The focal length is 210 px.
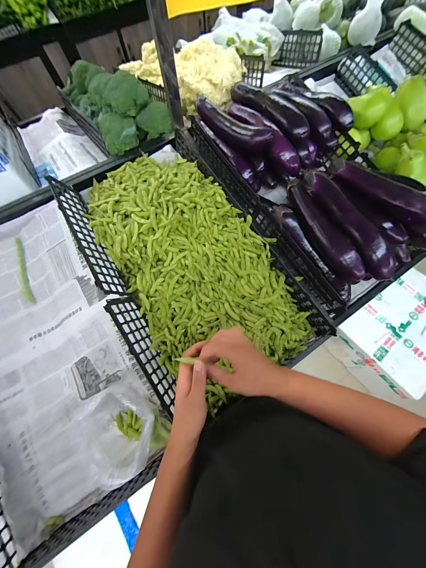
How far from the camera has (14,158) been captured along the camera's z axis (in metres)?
0.659

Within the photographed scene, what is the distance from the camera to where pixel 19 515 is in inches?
17.59

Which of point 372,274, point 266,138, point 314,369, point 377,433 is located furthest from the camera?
point 314,369

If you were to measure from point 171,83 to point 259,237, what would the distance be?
538 mm

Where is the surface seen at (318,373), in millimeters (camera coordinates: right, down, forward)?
(675, 570, 1334)

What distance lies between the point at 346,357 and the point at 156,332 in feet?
4.218

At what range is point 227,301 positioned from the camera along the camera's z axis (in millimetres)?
530

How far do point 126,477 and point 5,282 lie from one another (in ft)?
1.940

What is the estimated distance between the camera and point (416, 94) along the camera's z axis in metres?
0.687

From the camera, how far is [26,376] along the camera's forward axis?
54.0 cm

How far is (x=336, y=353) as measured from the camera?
1329 millimetres

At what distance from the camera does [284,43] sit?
0.990m

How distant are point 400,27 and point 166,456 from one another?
1.711 metres

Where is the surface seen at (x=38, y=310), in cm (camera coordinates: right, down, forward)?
(-48.9, 7.6, 58.5)

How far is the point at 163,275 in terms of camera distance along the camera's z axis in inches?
21.97

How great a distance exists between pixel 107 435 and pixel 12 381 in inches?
11.39

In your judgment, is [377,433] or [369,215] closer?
[377,433]

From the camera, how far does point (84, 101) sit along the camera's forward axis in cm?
80.2

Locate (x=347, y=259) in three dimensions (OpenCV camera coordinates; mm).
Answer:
(307, -56, 478)

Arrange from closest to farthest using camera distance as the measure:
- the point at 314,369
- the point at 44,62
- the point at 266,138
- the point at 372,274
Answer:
the point at 372,274 < the point at 266,138 < the point at 314,369 < the point at 44,62

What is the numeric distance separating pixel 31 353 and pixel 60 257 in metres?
0.267

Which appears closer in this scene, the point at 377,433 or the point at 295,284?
the point at 377,433

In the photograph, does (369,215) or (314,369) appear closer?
(369,215)
